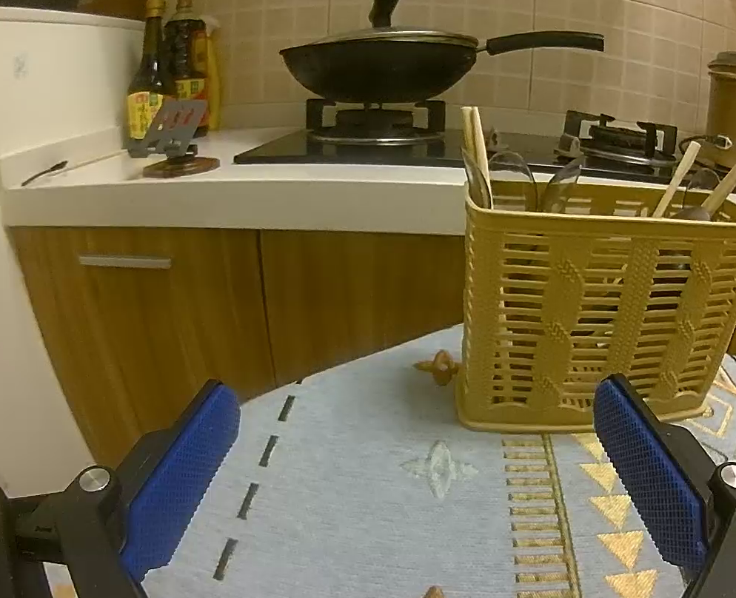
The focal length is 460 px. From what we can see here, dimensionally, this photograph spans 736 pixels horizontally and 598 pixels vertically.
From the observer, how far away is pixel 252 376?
53.8 centimetres

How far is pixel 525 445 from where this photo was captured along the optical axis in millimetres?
258

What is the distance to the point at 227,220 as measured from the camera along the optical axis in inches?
17.21

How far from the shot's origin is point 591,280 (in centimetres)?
21.5

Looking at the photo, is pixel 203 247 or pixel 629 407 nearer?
pixel 629 407

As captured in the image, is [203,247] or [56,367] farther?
[56,367]

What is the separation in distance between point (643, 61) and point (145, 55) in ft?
3.388

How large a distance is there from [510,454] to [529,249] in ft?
0.409

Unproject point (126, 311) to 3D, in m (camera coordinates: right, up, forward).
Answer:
(-0.304, -0.022, 0.516)

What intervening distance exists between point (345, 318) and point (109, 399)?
40.5 cm

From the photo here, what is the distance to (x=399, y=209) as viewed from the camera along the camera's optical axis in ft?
1.354

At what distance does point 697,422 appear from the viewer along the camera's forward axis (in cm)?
24.6

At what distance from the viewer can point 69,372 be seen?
58.6 centimetres

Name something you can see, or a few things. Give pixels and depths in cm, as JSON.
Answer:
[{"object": "black wok", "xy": [381, 63], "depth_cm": 53.9}, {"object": "yellow slotted utensil basket", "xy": [603, 315], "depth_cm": 22.3}]

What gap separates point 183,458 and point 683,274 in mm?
244

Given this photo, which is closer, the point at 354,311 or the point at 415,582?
the point at 415,582

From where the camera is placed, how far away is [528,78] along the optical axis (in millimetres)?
849

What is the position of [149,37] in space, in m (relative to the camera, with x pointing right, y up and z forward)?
(-0.398, 0.443, 0.638)
